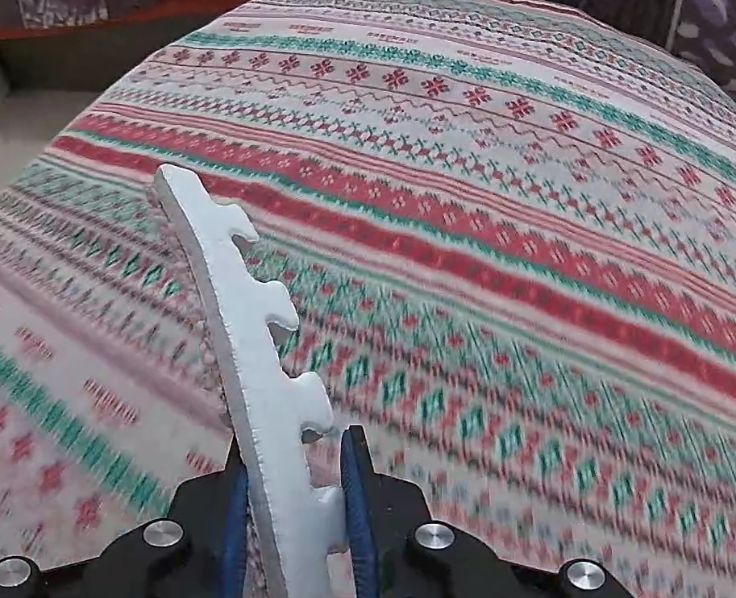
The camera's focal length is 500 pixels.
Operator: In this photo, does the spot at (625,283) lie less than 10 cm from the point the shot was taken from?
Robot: No.
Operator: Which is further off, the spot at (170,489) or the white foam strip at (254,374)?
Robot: The spot at (170,489).
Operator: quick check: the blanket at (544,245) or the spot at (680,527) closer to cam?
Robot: The spot at (680,527).
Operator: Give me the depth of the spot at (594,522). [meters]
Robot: 0.168 m.
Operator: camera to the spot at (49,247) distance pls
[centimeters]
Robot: 27.0 cm.
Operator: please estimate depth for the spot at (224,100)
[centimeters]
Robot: 33.2 cm.
